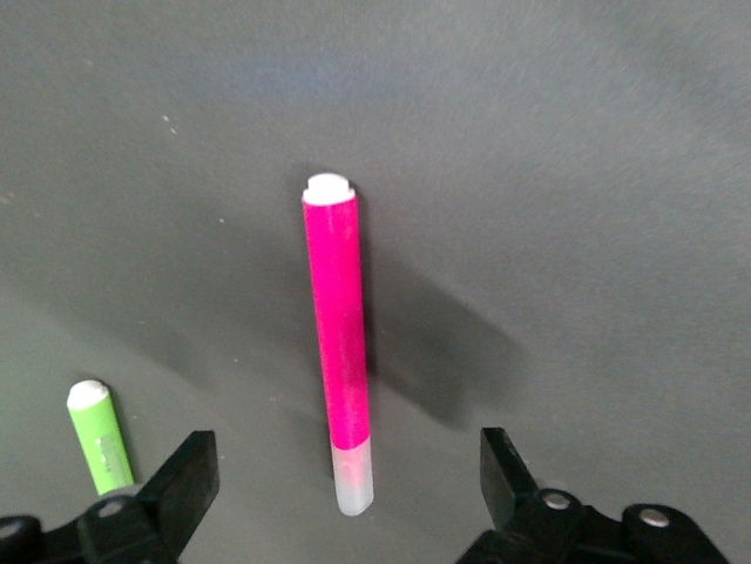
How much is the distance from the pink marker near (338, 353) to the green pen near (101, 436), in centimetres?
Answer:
13 cm
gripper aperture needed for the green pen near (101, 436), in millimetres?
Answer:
18 mm
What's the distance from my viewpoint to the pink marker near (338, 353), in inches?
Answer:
6 in
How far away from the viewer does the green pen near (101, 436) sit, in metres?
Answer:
0.20 m
